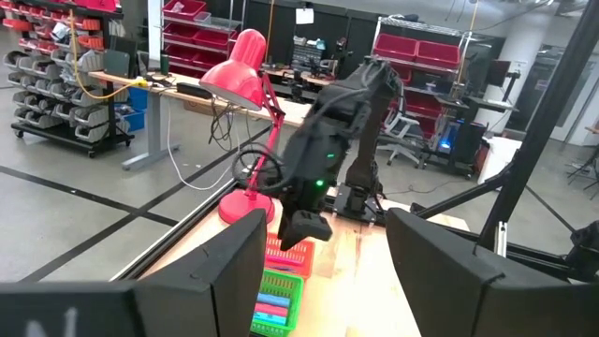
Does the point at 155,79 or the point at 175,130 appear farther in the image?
the point at 175,130

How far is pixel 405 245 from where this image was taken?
9.1cm

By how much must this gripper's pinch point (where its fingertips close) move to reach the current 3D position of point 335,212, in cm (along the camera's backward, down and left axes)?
(-76.3, 10.1, -8.6)

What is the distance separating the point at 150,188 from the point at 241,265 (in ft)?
8.810

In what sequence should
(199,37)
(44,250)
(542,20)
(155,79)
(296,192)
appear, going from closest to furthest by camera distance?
(296,192) < (44,250) < (155,79) < (542,20) < (199,37)

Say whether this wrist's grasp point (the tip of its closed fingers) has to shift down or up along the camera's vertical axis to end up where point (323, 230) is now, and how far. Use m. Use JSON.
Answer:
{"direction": "down", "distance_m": 0.066}

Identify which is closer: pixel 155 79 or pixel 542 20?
pixel 155 79

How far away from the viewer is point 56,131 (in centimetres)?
280.2

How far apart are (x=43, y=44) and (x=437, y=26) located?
4.318m

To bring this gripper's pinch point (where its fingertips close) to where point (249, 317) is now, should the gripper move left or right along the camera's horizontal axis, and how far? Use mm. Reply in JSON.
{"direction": "left", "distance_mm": 25}

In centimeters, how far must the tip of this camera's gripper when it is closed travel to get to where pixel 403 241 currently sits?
2.7

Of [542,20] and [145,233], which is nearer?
[145,233]

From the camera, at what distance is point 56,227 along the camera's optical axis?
6.134 ft

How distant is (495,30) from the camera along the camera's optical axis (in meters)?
3.718

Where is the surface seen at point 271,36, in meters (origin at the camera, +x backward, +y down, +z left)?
(-4.721, -2.098, 0.471)

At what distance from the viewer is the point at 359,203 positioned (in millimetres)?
864

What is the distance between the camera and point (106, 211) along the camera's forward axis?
210.8 centimetres

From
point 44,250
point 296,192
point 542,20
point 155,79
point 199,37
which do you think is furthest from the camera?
point 199,37

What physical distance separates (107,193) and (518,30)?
15.491ft

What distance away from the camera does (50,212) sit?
1989 millimetres

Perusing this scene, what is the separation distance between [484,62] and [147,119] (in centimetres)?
385.1

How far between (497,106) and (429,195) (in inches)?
54.31

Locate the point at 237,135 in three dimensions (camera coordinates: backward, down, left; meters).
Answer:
(-3.694, -0.438, 0.789)

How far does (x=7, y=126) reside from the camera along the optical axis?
3.031 meters

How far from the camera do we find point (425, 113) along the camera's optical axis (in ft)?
12.687

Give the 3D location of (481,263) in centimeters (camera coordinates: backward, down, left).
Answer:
(-6.5, 2.0, -3.9)

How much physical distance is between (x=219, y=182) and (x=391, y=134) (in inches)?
91.99
